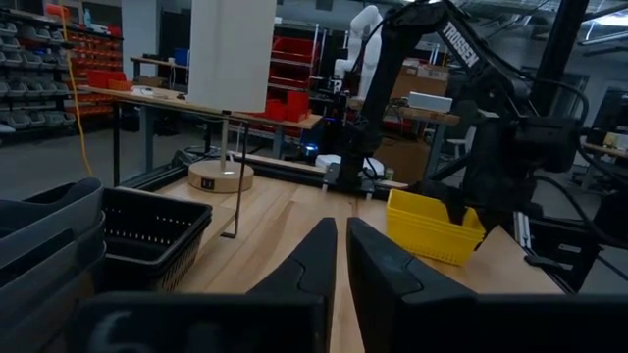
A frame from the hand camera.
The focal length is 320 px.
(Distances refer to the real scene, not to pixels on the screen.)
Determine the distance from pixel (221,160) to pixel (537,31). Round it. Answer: 5.2 m.
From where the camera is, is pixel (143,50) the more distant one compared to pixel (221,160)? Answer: Yes.
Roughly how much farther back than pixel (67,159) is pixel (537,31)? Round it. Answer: 1.3 m.
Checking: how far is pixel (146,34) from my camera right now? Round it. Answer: 4.5 m.
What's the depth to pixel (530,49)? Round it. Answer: 4.3 m.
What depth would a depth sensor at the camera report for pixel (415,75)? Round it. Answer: 2.5 m.
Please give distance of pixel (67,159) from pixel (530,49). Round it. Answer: 5.7 m.
